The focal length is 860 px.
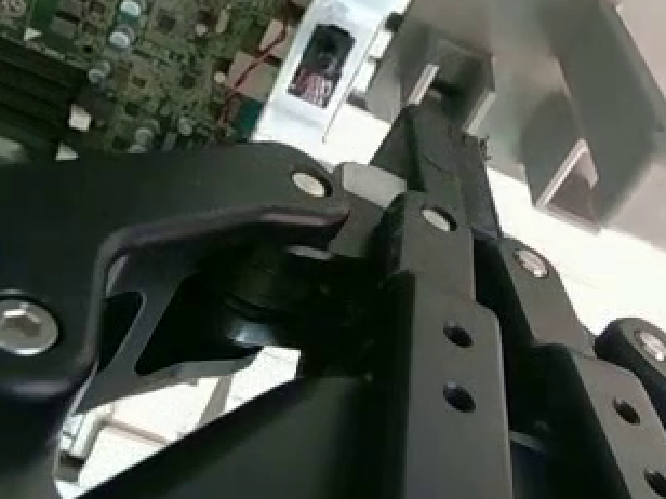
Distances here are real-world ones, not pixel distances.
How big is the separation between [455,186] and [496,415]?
0.061 m

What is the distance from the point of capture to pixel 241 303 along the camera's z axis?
0.357ft

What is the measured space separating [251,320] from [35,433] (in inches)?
1.62

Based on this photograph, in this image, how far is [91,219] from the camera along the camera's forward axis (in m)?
0.088

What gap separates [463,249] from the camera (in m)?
0.117

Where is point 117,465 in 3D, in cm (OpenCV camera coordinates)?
(-6.8, 6.8, 27.6)

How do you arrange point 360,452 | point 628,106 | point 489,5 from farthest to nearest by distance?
point 489,5
point 628,106
point 360,452

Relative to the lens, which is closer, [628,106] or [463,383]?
[463,383]

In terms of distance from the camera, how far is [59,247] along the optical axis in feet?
0.272

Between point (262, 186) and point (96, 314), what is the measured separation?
35mm

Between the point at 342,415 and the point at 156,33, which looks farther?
the point at 156,33

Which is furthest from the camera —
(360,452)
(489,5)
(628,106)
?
(489,5)

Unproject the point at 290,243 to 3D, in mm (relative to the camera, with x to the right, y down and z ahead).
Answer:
(-5, -1, 109)

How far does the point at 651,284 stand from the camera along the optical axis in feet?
1.408

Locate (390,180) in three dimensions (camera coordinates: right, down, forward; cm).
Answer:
(0.9, -1.1, 13.8)

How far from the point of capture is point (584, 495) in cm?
8.5

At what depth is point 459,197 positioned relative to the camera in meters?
0.136

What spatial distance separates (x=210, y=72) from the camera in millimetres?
360

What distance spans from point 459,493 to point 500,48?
1.023ft

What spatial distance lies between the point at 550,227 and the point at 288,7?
172 millimetres

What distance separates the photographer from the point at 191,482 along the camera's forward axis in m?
0.071

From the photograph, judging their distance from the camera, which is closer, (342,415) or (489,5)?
(342,415)

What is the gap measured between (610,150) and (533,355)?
17.0 cm
